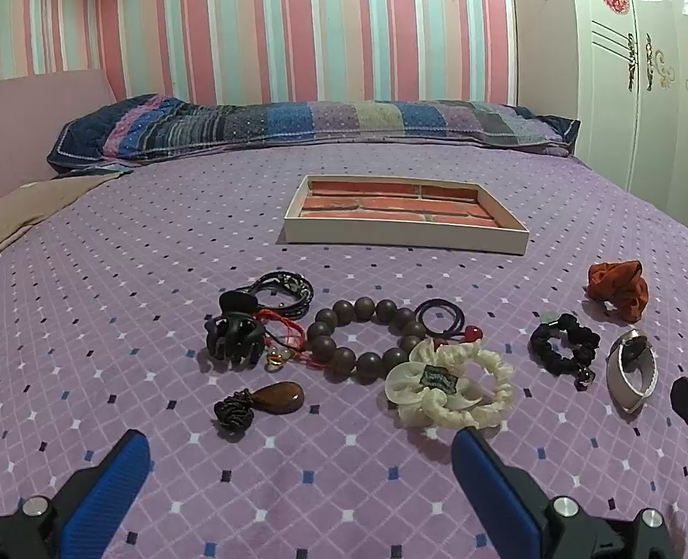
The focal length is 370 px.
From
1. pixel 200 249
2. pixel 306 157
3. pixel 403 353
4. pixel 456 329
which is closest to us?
pixel 403 353

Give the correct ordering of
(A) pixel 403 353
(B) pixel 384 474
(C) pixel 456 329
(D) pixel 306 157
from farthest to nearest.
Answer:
1. (D) pixel 306 157
2. (C) pixel 456 329
3. (A) pixel 403 353
4. (B) pixel 384 474

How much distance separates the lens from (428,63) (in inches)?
65.78

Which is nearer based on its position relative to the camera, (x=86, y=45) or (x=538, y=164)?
(x=538, y=164)

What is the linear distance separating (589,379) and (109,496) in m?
0.317

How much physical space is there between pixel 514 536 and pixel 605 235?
0.693 metres

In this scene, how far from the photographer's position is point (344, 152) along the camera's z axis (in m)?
1.065

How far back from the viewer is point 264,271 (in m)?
0.403

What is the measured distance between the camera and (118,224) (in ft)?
1.939

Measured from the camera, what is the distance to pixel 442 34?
1584 mm

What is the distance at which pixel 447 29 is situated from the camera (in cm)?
157.0

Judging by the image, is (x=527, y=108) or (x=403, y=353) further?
(x=527, y=108)

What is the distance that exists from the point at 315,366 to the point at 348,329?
0.054 meters

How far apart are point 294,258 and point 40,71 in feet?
5.966

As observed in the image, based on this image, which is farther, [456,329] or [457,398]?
[456,329]

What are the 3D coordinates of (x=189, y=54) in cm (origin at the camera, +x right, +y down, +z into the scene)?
(-76.9, -124.0, 156.3)

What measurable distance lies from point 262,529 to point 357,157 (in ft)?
3.202

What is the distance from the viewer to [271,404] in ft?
0.770

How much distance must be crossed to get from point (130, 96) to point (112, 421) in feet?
6.856

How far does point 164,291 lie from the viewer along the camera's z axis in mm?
360

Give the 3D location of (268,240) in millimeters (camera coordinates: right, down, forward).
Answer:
(-101, -53, 485)

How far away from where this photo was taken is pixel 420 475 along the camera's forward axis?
19.5 cm

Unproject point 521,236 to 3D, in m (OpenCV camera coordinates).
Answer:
(0.241, -0.063, 0.452)
